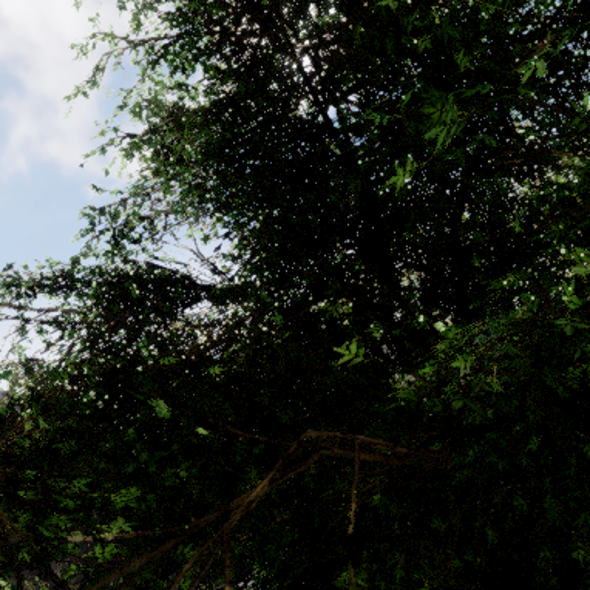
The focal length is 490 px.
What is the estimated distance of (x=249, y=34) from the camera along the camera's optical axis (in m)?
3.27

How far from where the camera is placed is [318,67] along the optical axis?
11.6 ft

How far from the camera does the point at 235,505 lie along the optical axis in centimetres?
90

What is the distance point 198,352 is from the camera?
371 cm

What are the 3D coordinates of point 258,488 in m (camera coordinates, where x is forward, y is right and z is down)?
(0.93, -0.07, 0.38)

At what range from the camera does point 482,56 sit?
3969mm

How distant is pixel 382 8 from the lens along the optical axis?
2.87m

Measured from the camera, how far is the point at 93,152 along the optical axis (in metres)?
7.58

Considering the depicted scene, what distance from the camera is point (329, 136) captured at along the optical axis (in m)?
3.98

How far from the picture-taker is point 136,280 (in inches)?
239

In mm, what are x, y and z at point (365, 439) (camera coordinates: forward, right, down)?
(1280, 191, 393)
